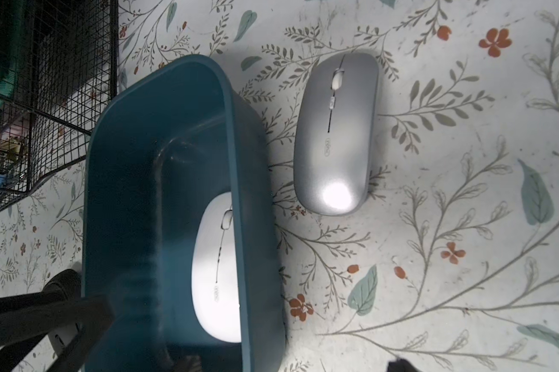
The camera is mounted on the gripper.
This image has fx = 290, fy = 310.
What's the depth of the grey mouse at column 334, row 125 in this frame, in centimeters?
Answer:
The grey mouse at column 334, row 125 sits 19.6 centimeters from the camera.
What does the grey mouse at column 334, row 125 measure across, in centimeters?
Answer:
In reality, the grey mouse at column 334, row 125 is 5.3 centimeters wide.
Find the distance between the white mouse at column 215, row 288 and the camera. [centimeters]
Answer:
The white mouse at column 215, row 288 lies at roughly 21.6 centimeters from the camera.
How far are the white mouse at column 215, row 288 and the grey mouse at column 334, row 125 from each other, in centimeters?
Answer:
Measured point to point, the white mouse at column 215, row 288 and the grey mouse at column 334, row 125 are 14.1 centimeters apart.
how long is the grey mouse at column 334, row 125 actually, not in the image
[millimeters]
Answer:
Measured end to end, the grey mouse at column 334, row 125 is approximately 110 millimeters.
